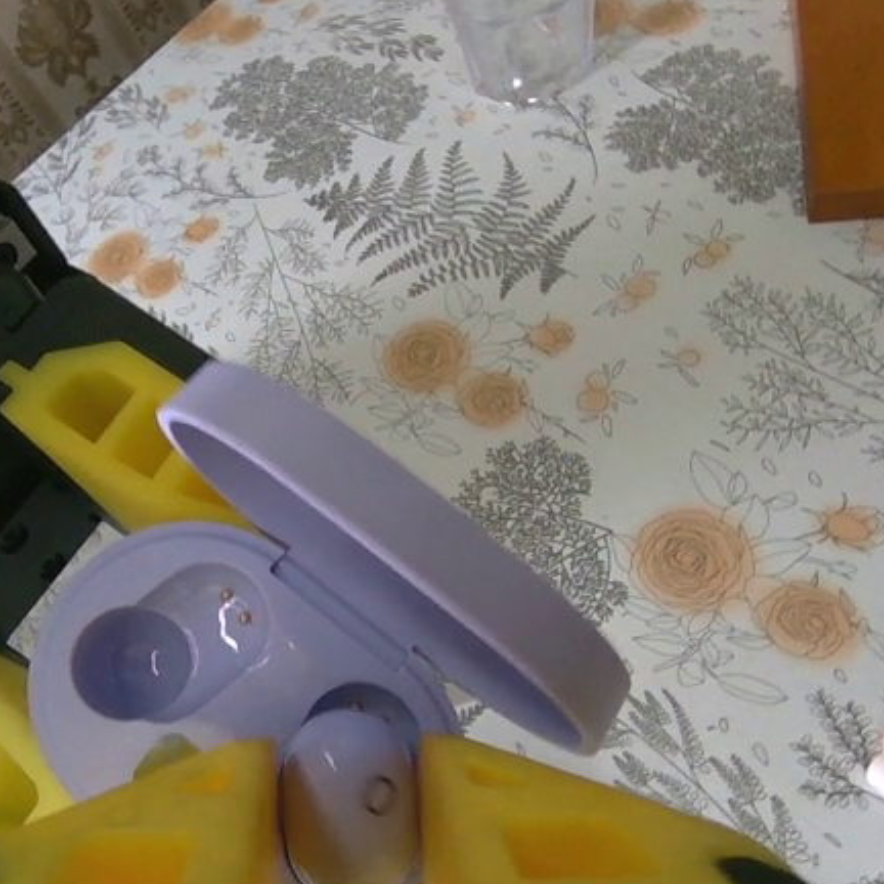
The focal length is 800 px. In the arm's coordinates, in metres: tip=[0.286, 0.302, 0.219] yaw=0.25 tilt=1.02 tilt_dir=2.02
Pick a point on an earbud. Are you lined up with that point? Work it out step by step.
Earbud: at (348, 811)
Spot straight below the gripper: (349, 776)
Error right in the image ≈ 0.001 m
Error up in the image ≈ -0.005 m
Image right, in the arm's axes = (cos(yaw), sin(yaw)) = (cos(0.25), sin(0.25)) = (0.969, 0.247)
Image up, in the arm's axes = (-sin(yaw), cos(yaw)) = (-0.247, 0.969)
Move = error right × image right + error up × image up = 0.001 × (0.969, 0.247) + (-0.005) × (-0.247, 0.969) = (0.002, -0.005) m
New position = tip + move = (0.286, 0.302) + (0.002, -0.005) = (0.288, 0.297) m
Distance to move = √(0.002² + (-0.005)²) = 0.005 m
Lined up (within 0.02 m)? 0.005 < 0.02, so yes
